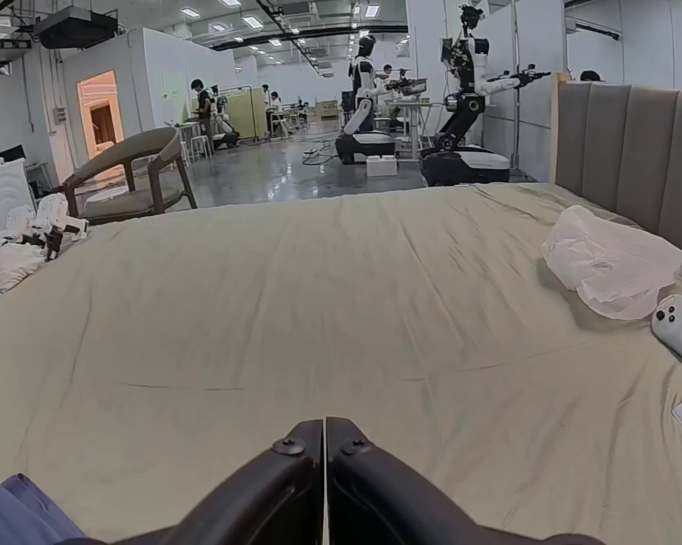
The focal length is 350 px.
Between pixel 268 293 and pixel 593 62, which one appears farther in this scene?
pixel 593 62

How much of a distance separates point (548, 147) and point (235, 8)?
7328 mm

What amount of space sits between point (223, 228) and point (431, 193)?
1.962 feet

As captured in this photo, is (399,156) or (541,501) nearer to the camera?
(541,501)

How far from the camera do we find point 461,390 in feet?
1.116

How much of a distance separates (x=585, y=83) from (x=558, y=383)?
92.7 centimetres

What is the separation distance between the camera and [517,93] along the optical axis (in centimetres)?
285.5

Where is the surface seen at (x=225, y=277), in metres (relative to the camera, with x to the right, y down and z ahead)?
(-0.208, 0.008, 0.604)

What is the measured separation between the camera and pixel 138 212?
1.336m

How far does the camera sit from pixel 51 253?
819 millimetres

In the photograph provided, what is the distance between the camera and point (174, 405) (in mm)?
336

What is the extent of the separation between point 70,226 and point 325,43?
295.86 inches

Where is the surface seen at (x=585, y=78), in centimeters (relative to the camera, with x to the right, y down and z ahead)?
(231.6, -181.1, 242.7)

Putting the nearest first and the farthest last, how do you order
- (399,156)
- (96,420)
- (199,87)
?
(96,420), (399,156), (199,87)

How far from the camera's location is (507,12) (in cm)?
258.5

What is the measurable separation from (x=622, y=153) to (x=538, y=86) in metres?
2.392

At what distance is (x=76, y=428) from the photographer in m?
0.293

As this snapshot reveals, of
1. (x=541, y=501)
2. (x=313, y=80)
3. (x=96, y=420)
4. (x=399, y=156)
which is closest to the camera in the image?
(x=541, y=501)

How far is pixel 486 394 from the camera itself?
0.331m

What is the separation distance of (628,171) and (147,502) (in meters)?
1.090

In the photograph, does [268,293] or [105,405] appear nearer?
[105,405]

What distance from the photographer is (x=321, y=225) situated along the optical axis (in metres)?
0.805

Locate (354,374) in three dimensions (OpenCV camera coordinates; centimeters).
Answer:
(1.5, 11.3, 37.6)
